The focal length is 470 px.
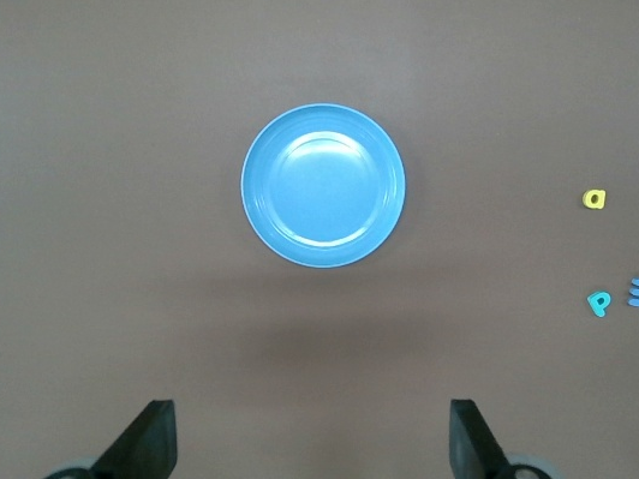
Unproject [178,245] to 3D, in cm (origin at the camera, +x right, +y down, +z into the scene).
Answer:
(-17.8, 0.8, 60.0)

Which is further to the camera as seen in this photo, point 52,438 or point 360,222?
point 52,438

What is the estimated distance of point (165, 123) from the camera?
1.889 ft

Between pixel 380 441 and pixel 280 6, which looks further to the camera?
pixel 380 441

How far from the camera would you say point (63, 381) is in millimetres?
635

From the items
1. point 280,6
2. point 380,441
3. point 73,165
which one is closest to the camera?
point 280,6

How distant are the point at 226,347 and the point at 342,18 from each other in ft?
1.440

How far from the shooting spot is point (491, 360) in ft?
2.016

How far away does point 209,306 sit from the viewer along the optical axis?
612 millimetres

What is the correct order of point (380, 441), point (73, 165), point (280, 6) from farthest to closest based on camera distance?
1. point (380, 441)
2. point (73, 165)
3. point (280, 6)

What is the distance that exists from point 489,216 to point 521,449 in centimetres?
33.3

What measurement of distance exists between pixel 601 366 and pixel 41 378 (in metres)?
0.753

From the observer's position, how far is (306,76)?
562mm

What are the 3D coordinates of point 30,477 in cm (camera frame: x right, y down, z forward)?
(-39.6, 32.6, 65.9)

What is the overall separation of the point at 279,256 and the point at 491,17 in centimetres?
39.1

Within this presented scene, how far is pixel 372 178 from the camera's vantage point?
0.572 metres

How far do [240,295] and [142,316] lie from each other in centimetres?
13.2

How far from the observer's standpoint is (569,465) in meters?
0.637

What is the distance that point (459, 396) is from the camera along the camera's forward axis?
2.046ft

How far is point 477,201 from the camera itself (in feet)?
1.904

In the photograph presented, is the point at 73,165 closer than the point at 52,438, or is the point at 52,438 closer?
the point at 73,165

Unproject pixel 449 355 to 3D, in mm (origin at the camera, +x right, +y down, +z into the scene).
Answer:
(174, 156, 615)

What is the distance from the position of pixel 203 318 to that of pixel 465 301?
13.50 inches
